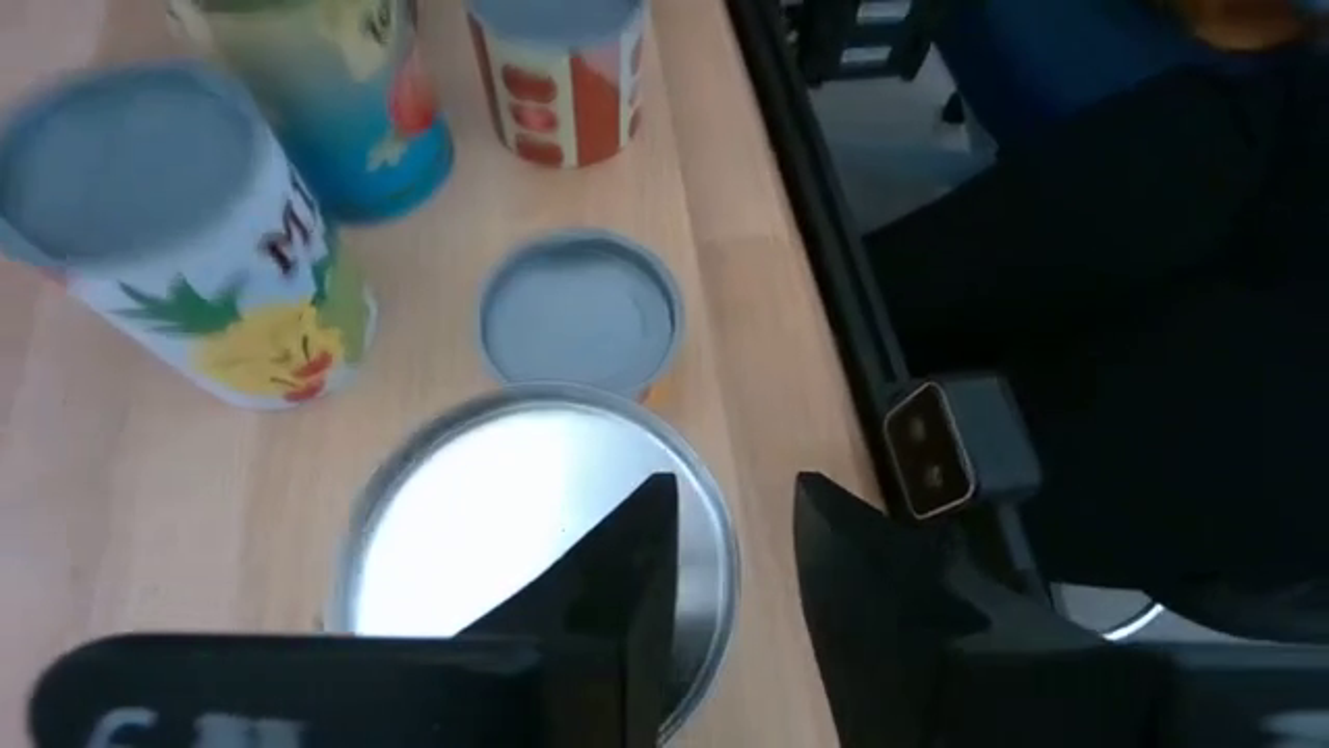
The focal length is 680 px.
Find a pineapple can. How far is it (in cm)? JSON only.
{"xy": [181, 237], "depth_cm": 15.0}
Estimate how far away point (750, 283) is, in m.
0.312
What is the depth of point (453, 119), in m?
0.278
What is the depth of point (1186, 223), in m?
0.451
